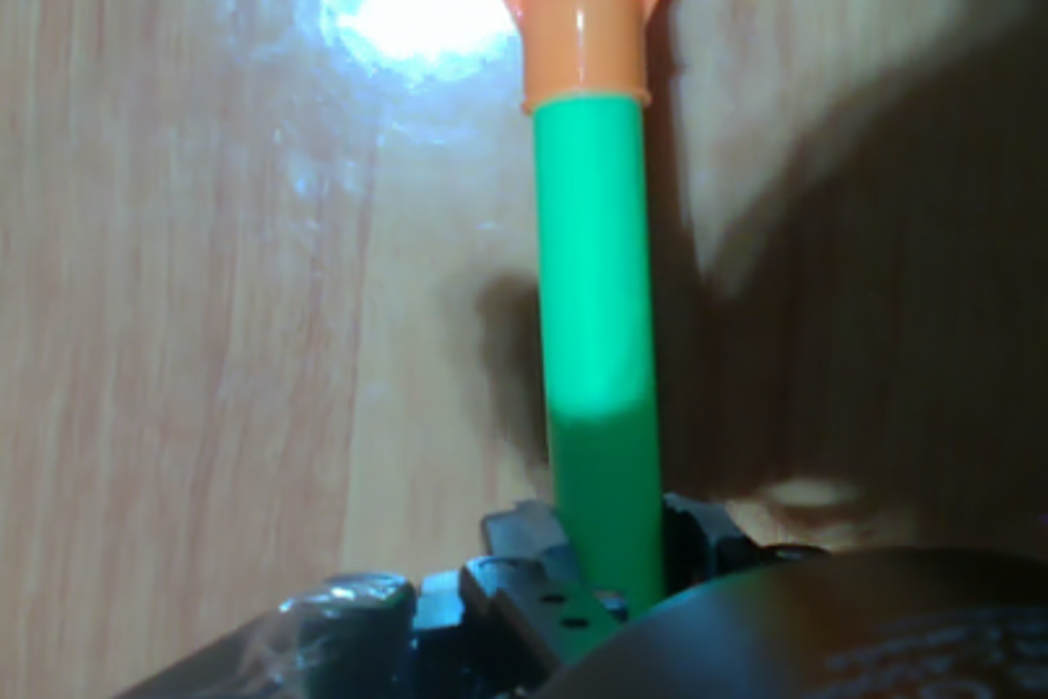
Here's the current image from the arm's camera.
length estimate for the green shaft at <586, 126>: 7.6 cm.
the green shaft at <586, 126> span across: 1.7 cm.
